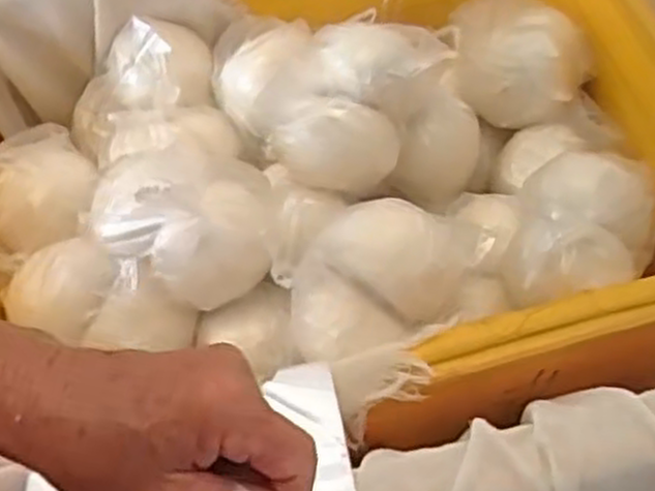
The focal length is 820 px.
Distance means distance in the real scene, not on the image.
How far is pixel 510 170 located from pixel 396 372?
0.239m

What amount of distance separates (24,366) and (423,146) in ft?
1.190

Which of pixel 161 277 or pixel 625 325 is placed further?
pixel 161 277

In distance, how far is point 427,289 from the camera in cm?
52.3

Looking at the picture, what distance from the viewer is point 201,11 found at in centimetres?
69.2

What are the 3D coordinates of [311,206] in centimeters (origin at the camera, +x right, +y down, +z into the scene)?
(-1.0, -2.8, 57.9)

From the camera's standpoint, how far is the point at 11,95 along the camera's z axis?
0.699 meters

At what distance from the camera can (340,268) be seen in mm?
529

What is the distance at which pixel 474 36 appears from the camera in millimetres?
659

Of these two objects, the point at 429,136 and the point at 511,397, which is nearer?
the point at 511,397

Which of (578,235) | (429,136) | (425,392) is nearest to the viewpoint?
(425,392)

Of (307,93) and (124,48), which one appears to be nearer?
(307,93)

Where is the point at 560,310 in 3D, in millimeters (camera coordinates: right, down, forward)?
(140, 39, 486)

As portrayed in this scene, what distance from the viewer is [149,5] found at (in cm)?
68.0

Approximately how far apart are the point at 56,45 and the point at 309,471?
0.485m

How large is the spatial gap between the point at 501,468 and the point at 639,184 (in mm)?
226

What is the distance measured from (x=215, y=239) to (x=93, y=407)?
9.36 inches

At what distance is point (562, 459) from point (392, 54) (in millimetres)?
291

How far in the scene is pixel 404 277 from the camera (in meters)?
0.518

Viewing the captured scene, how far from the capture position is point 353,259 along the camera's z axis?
20.63 inches

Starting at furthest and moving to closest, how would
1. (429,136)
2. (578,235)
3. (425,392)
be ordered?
(429,136), (578,235), (425,392)

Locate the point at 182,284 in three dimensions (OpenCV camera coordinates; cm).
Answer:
(-9.3, 2.5, 54.1)

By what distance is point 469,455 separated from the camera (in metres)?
0.438
